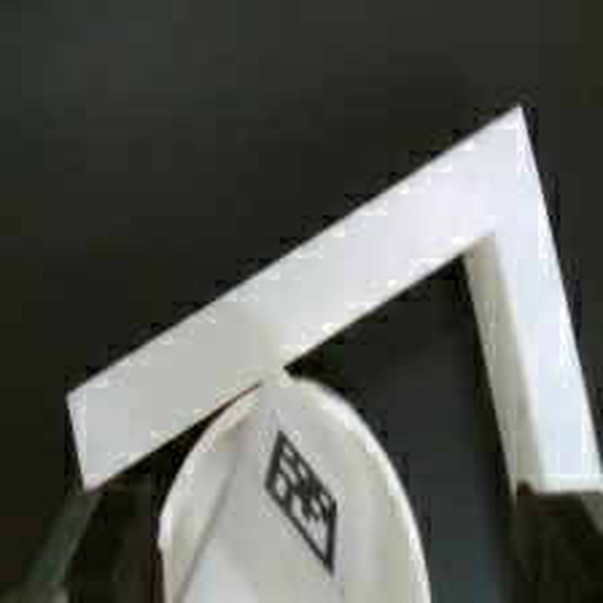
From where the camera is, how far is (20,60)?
0.18 meters

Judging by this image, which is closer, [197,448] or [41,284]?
[197,448]

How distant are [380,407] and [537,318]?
2.42 inches

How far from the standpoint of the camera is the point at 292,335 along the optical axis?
0.15 metres

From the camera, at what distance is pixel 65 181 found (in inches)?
6.98

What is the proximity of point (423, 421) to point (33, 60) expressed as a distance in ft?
0.61

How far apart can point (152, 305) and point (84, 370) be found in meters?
0.03

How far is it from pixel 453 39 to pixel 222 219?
0.11 metres

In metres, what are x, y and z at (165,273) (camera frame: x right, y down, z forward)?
(-0.059, -0.006, 0.178)

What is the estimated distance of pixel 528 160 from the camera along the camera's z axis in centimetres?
15.2

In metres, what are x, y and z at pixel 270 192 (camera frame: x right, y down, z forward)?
(-0.015, -0.025, 0.180)

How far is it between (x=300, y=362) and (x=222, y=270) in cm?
3.9

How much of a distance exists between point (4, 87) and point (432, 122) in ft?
0.59

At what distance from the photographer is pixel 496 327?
0.535 ft

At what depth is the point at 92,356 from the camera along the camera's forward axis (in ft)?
0.58

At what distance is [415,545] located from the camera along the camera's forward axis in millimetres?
146

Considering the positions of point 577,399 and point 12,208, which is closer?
point 577,399

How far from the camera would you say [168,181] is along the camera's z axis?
17.9 centimetres

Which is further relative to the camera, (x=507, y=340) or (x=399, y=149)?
(x=399, y=149)

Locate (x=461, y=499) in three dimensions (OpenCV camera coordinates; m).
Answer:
(0.065, 0.048, 0.179)

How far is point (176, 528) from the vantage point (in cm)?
15.2
